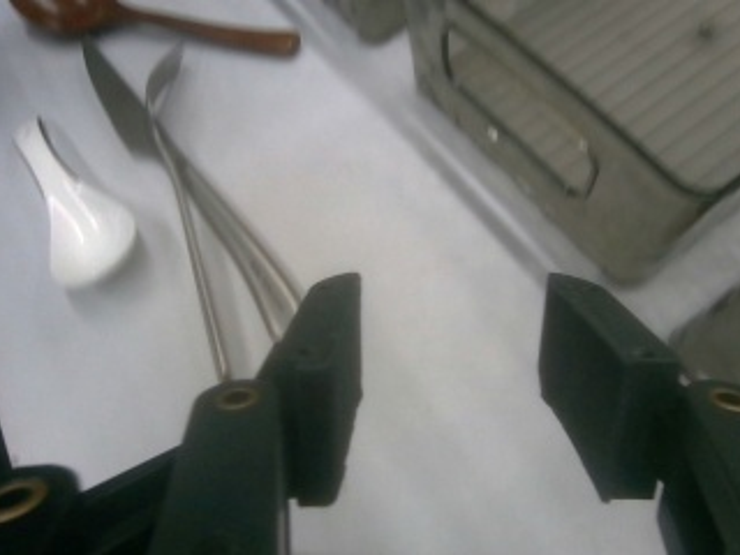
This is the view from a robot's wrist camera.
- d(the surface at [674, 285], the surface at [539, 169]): 73 mm.
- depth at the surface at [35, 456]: 219 mm.
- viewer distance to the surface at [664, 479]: 68 mm.
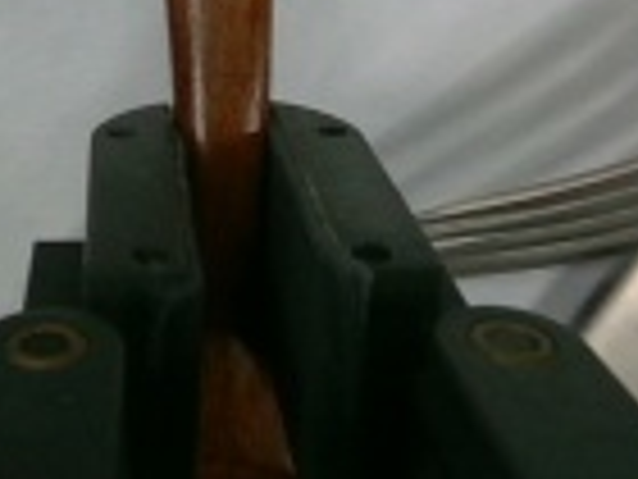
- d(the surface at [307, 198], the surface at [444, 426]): 21 mm.
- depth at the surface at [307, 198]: 82 mm.
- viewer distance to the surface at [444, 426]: 72 mm.
